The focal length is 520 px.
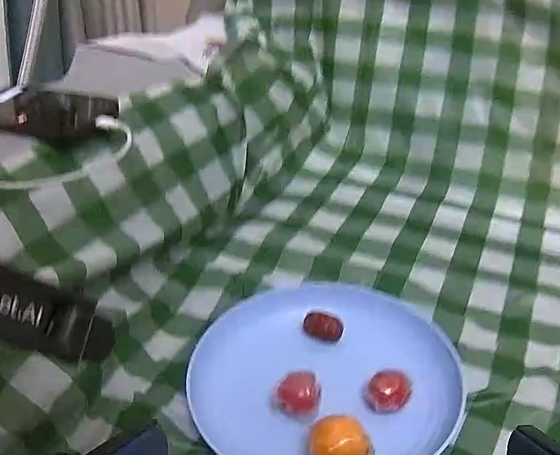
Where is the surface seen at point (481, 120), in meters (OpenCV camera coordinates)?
(0.243, -0.137, 0.604)

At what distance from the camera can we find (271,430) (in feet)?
1.10

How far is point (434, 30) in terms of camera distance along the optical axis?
24.33 inches

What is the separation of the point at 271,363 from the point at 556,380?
224mm

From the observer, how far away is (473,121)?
23.98 inches

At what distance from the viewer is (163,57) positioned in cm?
55.9

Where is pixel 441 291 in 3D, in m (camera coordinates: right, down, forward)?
(0.146, 0.056, 0.461)

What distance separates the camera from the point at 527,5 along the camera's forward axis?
21.97 inches

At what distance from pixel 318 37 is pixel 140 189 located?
364 mm

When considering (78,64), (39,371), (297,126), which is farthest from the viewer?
(297,126)

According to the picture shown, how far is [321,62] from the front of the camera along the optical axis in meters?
0.68

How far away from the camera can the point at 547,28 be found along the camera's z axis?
0.55 meters

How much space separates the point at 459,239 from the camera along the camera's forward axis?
52.6 cm

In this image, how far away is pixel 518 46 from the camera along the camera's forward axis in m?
0.58

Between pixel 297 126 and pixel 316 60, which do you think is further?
pixel 316 60

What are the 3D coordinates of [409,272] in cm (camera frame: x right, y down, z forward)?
(12.1, 4.1, 48.3)

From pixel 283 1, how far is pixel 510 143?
36.4 centimetres

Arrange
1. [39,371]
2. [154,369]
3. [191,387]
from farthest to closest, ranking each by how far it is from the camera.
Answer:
[154,369] > [191,387] > [39,371]

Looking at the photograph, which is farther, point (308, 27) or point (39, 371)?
point (308, 27)

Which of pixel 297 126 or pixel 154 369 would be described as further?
pixel 297 126

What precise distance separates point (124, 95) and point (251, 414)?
0.33 meters

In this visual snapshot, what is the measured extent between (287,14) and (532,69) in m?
0.34

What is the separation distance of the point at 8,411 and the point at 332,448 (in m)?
0.21
